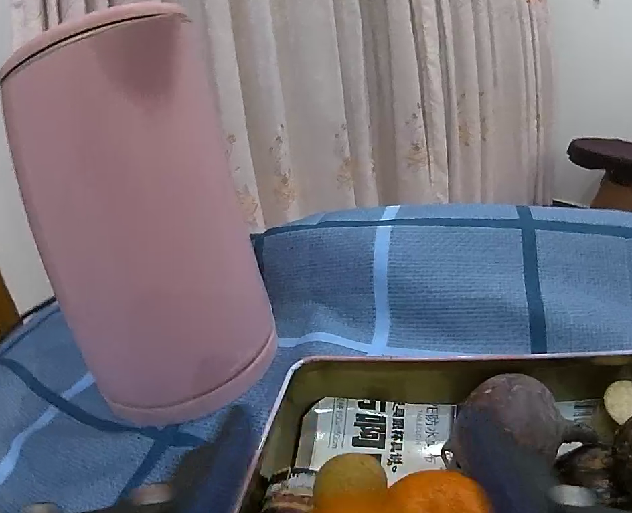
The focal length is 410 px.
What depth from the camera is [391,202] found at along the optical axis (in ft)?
4.49

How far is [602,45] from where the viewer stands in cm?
171.9

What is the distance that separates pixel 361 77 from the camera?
1.14 meters

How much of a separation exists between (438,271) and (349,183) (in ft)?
3.18

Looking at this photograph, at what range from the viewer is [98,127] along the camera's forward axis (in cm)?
16.6

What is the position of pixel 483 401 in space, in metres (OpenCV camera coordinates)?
(0.065, 0.056, 0.144)

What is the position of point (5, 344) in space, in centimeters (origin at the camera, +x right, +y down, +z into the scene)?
(-29.2, 6.9, 29.6)

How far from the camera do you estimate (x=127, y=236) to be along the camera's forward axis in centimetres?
18.9

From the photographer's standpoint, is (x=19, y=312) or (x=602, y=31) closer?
(x=19, y=312)

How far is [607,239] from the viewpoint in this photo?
0.24 metres

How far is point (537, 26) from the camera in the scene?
1750 millimetres

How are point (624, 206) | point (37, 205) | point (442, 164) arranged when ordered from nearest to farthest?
point (37, 205)
point (442, 164)
point (624, 206)

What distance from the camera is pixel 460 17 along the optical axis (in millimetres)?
1352

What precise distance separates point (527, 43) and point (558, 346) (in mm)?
2102

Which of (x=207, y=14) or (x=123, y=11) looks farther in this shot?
(x=207, y=14)

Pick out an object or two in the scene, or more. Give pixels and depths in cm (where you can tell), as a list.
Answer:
- purple round fruit (509, 421)
- tall pink cylinder container (134, 221): 18.8 cm
- pink-rimmed metal tin (248, 488)

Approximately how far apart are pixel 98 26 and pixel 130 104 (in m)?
0.04

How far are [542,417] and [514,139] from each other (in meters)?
2.04
